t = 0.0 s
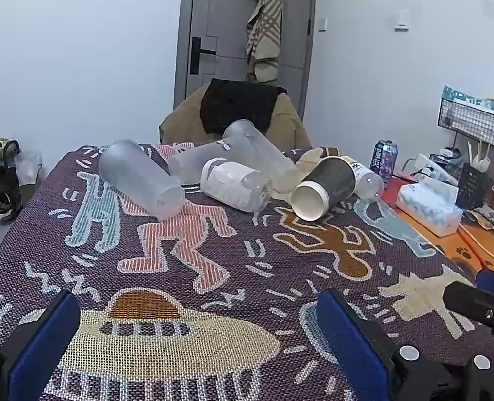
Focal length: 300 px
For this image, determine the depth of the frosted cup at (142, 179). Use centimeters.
42.1
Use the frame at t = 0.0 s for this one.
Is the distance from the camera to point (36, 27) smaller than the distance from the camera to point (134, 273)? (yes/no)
No.
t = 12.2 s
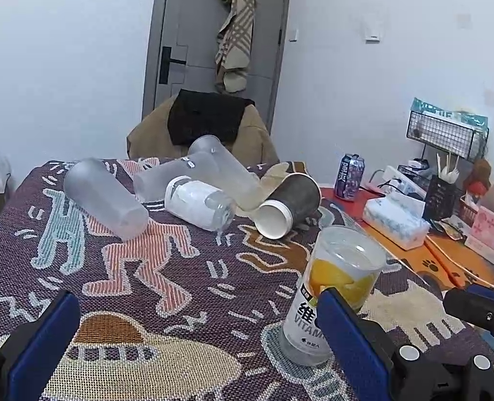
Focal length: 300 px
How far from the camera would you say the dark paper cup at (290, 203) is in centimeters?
49.0
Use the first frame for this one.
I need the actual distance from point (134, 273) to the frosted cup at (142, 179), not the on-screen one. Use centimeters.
16.3
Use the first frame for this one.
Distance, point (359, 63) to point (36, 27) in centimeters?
192.9
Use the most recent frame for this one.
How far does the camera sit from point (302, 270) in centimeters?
42.9
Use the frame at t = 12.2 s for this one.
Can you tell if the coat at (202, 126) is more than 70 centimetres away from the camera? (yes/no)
Yes.
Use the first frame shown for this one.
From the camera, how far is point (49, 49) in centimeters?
136.4
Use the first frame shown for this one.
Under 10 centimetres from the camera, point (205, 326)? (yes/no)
No.
